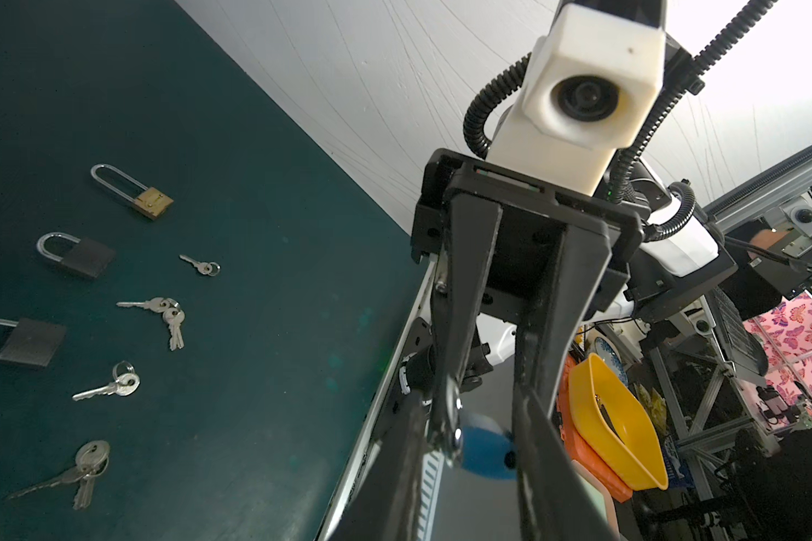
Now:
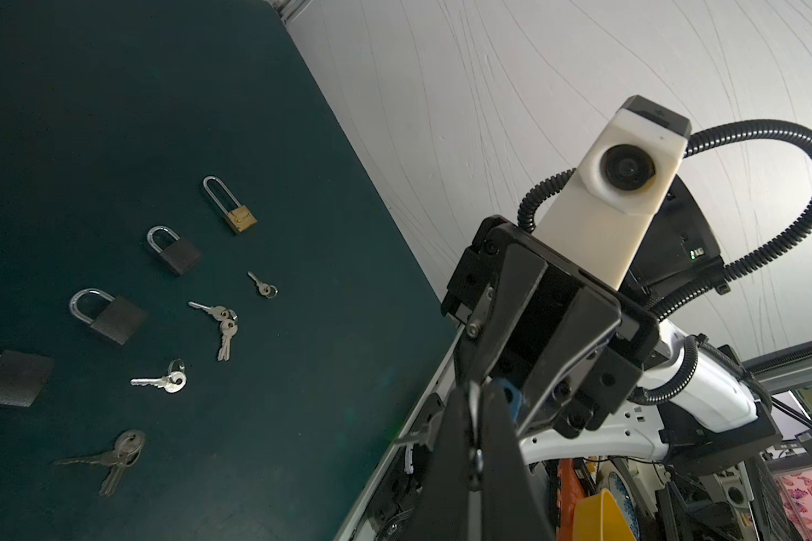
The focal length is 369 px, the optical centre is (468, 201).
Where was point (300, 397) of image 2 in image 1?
[276, 359]
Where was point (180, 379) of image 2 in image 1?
[131, 380]
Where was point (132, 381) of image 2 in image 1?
[74, 397]
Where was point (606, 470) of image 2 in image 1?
[592, 337]
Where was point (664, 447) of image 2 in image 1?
[630, 304]
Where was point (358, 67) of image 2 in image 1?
[248, 1]
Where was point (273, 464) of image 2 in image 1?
[263, 426]
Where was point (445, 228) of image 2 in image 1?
[393, 158]
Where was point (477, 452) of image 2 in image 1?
on the gripper
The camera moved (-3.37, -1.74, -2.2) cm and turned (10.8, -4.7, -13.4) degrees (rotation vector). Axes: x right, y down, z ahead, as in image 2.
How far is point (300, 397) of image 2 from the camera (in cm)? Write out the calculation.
In image 1: (276, 359)
Lens distortion: small, but non-square pixels can throw off triangulation
Depth by eye ≈ 42.9 cm
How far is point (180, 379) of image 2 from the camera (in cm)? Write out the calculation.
In image 1: (131, 380)
Lens distortion: small, but non-square pixels can throw off triangulation
Depth by eye ≈ 34.2 cm
